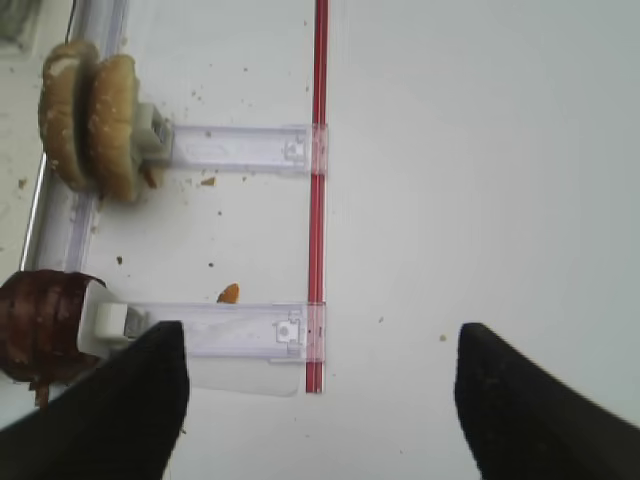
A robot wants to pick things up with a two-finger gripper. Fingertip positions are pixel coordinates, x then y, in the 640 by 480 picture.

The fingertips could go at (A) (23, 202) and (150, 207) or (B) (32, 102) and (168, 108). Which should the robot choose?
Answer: B

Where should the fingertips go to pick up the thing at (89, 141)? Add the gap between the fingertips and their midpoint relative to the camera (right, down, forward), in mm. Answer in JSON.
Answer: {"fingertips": [[36, 111], [157, 114]], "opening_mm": 71, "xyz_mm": [-134, -67, 293]}

